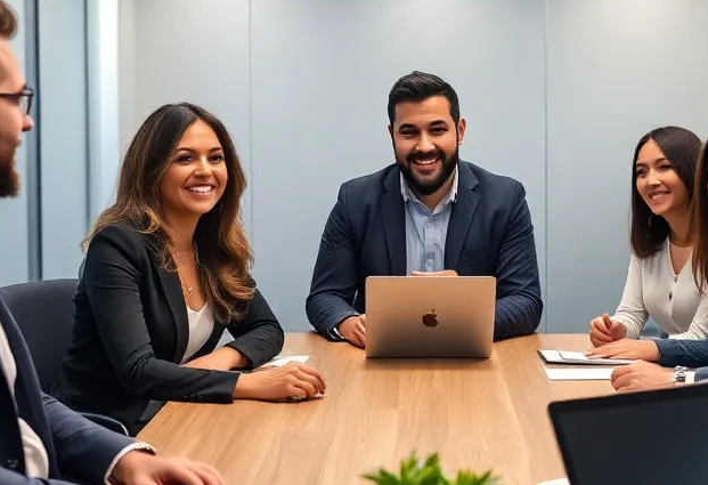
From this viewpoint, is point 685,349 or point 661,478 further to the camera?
point 685,349

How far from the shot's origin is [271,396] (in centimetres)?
321

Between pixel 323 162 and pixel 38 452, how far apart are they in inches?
183

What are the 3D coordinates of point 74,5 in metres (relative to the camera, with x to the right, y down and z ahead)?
(-1.39, -1.18, 7.20)

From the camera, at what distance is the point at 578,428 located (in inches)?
73.8

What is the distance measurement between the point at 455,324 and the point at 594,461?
1848 mm

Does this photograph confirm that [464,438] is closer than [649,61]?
Yes

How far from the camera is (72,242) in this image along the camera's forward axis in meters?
7.32

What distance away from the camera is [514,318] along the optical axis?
4247 mm

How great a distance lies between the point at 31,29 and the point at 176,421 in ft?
15.3

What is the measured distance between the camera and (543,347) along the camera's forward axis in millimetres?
4079

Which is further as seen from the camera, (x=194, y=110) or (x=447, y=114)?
(x=447, y=114)

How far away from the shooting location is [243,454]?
2679 millimetres

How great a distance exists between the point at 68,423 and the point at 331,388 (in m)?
0.92

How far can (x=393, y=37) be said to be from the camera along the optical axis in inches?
272

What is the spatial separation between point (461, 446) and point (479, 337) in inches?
41.0

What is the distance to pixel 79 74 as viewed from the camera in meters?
7.18

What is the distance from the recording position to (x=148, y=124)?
381 cm

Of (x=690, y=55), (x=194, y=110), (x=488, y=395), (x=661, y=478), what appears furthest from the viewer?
(x=690, y=55)

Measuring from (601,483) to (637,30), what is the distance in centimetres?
529

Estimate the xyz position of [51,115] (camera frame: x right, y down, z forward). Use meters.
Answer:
(-1.52, -0.64, 7.31)

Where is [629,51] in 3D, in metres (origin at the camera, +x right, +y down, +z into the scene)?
(1.34, -0.92, 6.88)

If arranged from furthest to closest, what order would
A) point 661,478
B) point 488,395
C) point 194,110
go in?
point 194,110
point 488,395
point 661,478
